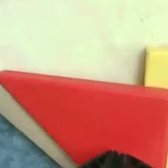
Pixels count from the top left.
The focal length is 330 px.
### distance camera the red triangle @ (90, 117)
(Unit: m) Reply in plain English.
About 0.123 m from the camera.

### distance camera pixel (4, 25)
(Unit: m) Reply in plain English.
About 0.129 m from the camera.

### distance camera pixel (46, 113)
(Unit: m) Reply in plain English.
About 0.131 m from the camera.

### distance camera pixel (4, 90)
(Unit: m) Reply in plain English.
About 0.134 m from the camera.

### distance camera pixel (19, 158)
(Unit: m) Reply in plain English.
About 0.152 m from the camera.

